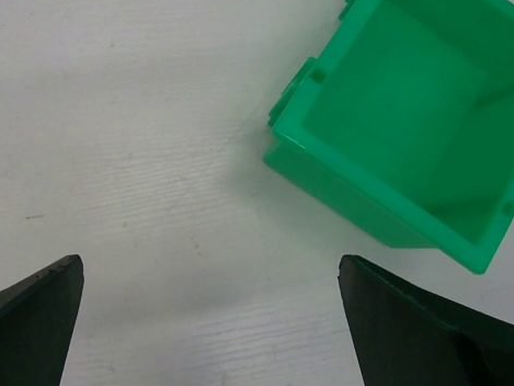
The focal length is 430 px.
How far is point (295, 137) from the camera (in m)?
0.189
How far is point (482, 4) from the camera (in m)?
0.253
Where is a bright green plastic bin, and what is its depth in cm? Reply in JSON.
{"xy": [420, 126], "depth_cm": 27.7}
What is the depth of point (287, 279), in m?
0.258
